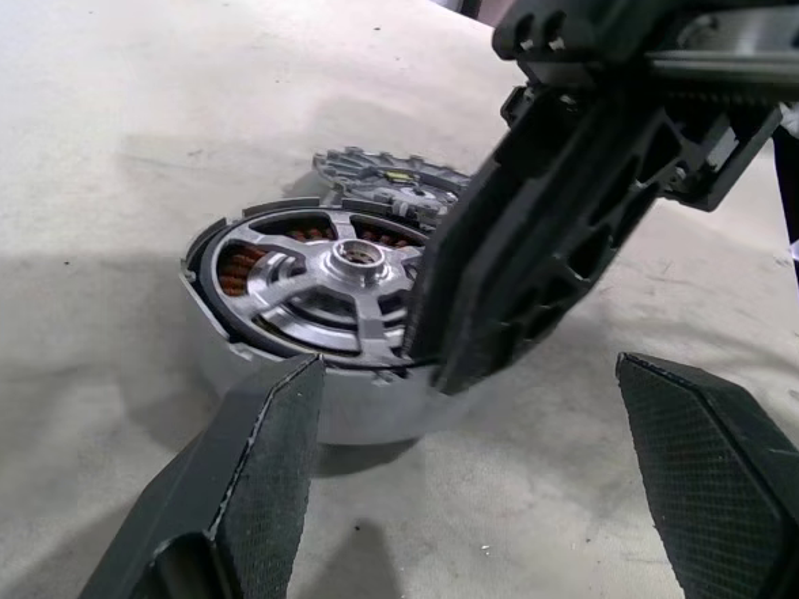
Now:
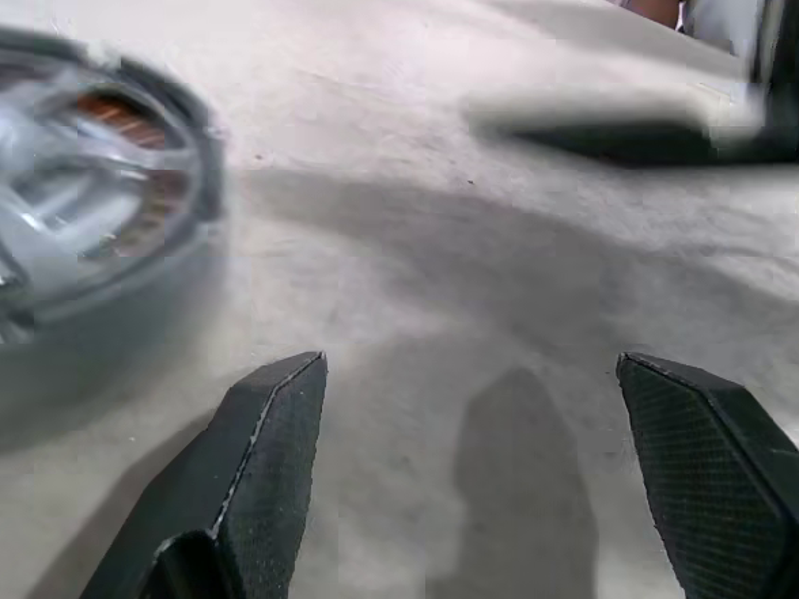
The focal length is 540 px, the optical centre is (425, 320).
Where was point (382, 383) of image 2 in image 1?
hidden
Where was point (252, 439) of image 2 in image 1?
on the gripper
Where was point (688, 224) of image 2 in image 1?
hidden
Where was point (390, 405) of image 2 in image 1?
hidden
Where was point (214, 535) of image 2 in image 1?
on the gripper
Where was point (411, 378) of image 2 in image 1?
hidden
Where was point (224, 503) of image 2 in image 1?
on the gripper
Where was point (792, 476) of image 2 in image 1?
on the gripper
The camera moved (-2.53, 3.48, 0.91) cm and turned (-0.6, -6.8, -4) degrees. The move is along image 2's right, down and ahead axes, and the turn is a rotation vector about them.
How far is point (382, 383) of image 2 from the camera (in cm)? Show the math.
In image 1: hidden, so can't triangulate
Depth ~ 11.5 cm
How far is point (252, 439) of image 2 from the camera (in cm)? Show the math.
In image 1: it moves with the camera, so can't triangulate
Depth ~ 6.7 cm
